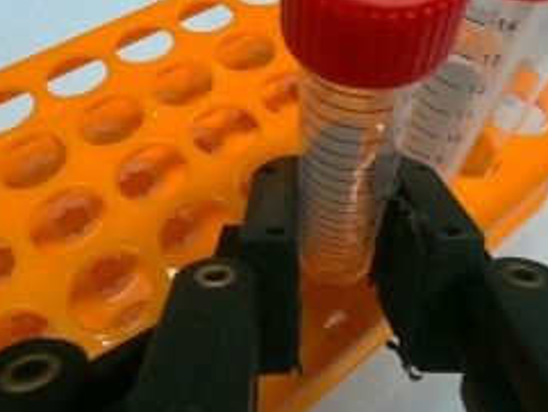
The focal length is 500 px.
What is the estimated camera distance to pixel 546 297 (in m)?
0.064

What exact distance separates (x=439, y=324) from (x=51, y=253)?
0.087 meters

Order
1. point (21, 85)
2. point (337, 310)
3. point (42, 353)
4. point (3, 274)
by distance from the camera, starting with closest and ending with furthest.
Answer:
point (42, 353), point (337, 310), point (3, 274), point (21, 85)

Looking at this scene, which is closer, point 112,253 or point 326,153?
point 326,153

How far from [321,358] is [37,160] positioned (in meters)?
0.091

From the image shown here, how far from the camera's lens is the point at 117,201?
0.397 feet

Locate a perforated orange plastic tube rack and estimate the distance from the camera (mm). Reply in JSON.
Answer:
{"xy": [42, 208], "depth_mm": 121}

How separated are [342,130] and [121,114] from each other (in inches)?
3.77

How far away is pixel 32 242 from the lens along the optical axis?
116mm

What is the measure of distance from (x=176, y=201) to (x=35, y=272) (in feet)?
0.112

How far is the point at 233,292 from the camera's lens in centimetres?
6.9

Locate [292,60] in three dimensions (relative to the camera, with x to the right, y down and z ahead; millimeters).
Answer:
(6, -44, 147)

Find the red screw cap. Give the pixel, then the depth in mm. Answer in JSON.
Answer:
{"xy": [376, 7], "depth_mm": 41}

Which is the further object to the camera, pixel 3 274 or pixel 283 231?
pixel 3 274

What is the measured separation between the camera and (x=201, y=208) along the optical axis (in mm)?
121

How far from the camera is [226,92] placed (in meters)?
0.140

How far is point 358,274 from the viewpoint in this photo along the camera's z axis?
0.314 ft

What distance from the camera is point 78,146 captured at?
0.131 meters

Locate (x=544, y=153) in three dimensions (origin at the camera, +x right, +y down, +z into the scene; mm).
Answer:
(71, -14, 126)
